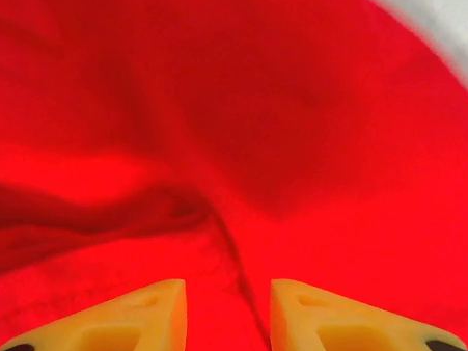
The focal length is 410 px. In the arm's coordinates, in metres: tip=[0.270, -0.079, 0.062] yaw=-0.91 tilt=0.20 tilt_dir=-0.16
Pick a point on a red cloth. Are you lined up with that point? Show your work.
Red cloth: at (153, 90)
Spot straight below the gripper: (208, 216)
Error right in the image ≈ -0.015 m
Error up in the image ≈ 0.041 m
Image right, in the arm's axes = (cos(yaw), sin(yaw)) = (cos(-0.91), sin(-0.91)) = (0.614, -0.790)
Image up, in the arm's axes = (-sin(yaw), cos(yaw)) = (0.790, 0.614)
Move = error right × image right + error up × image up = -0.015 × (0.614, -0.790) + 0.041 × (0.790, 0.614) = (0.023, 0.037) m
Target = tip + move = (0.270, -0.079) + (0.023, 0.037) = (0.293, -0.042) m
Distance to move = √(0.023² + 0.037²) = 0.044 m
Lined up (within 0.02 m)? 0.044 ≥ 0.02, so no
